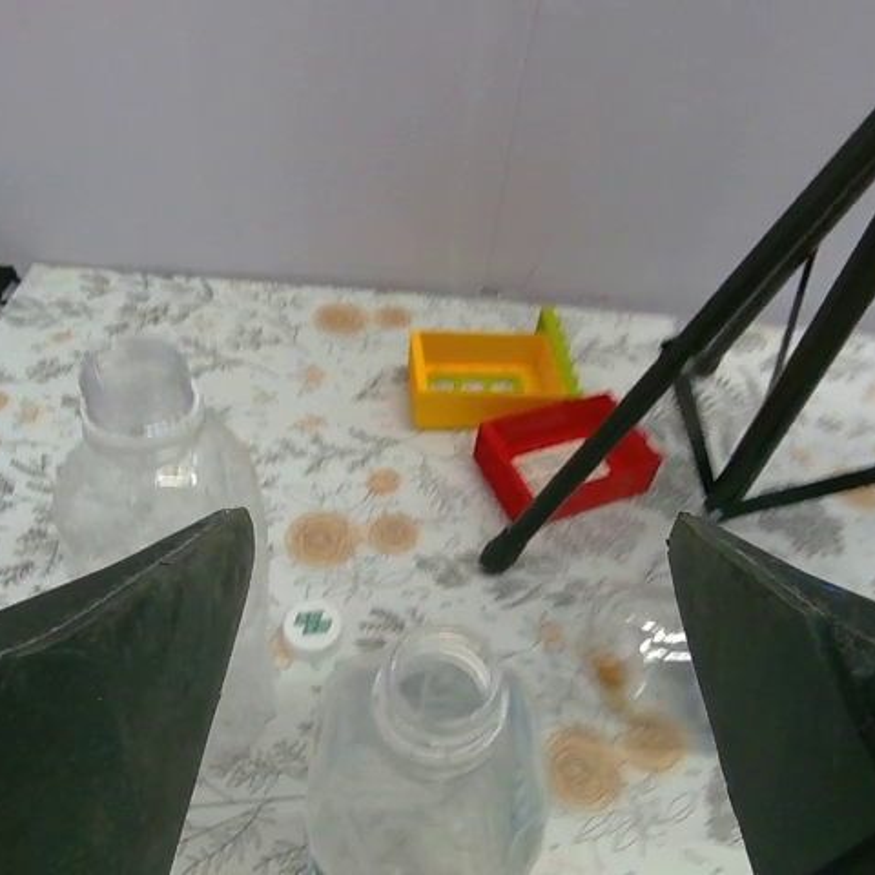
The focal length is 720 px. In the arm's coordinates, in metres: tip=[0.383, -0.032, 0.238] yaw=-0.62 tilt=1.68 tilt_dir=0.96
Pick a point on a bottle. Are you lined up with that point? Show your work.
Bottle: pixel (157, 463)
Where the gripper would land if lowered straight down: (400, 855)
Offset right in the picture ≈ -0.082 m
Offset up in the picture ≈ 0.042 m
Picture right, in the arm's axes = (cos(yaw), sin(yaw)) = (cos(-0.62), sin(-0.62)) = (0.814, -0.581)
Picture up, in the arm's axes = (-sin(yaw), cos(yaw)) = (0.581, 0.814)
Move = offset right × picture right + offset up × picture up = -0.082 × (0.814, -0.581) + 0.042 × (0.581, 0.814) = (-0.042, 0.082) m
New position = tip + move = (0.383, -0.032) + (-0.042, 0.082) = (0.341, 0.050) m
Distance to move = √((-0.042)² + 0.082²) = 0.092 m
Lined up (within 0.02 m)? 0.092 ≥ 0.02, so no
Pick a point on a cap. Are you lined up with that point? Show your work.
Cap: pixel (310, 629)
Where the gripper would land if lowered straight down: (400, 855)
Offset right in the picture ≈ -0.053 m
Offset up in the picture ≈ 0.096 m
Picture right, in the arm's axes = (cos(yaw), sin(yaw)) = (cos(-0.62), sin(-0.62)) = (0.814, -0.581)
Picture up, in the arm's axes = (-sin(yaw), cos(yaw)) = (0.581, 0.814)
Move = offset right × picture right + offset up × picture up = -0.053 × (0.814, -0.581) + 0.096 × (0.581, 0.814) = (0.013, 0.109) m
New position = tip + move = (0.383, -0.032) + (0.013, 0.109) = (0.396, 0.077) m
Distance to move = √(0.013² + 0.109²) = 0.110 m
Lined up (within 0.02 m)? 0.110 ≥ 0.02, so no
